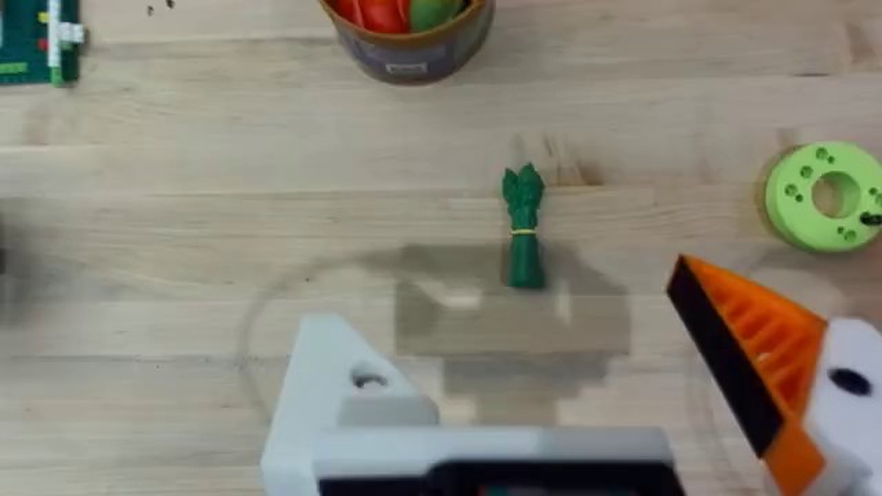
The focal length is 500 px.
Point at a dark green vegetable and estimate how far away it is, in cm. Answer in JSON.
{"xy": [521, 226], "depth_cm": 39.6}
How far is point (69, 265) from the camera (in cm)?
43.3
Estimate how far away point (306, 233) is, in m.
0.427
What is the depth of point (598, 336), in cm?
41.1
